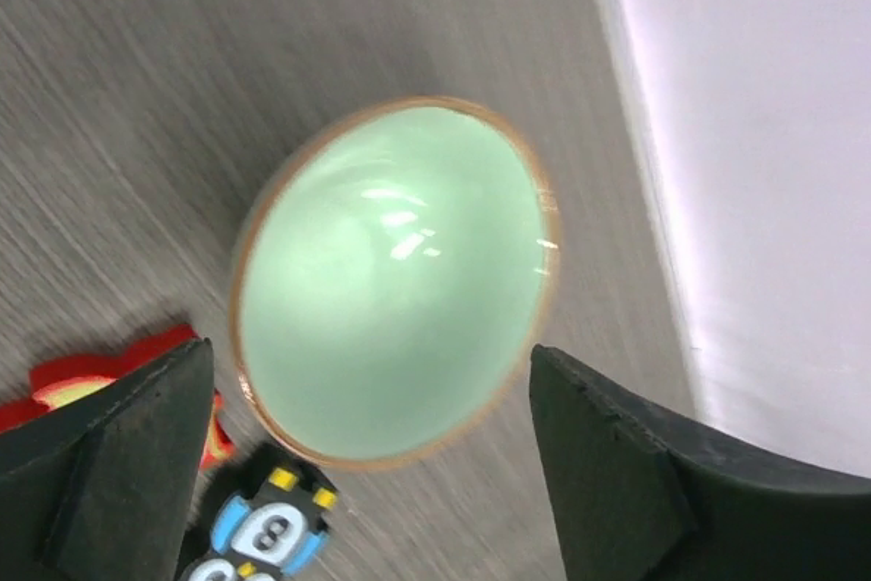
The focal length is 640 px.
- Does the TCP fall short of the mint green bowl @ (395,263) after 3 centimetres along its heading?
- yes
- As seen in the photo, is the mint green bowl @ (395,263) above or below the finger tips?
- above
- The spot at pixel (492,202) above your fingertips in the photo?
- yes
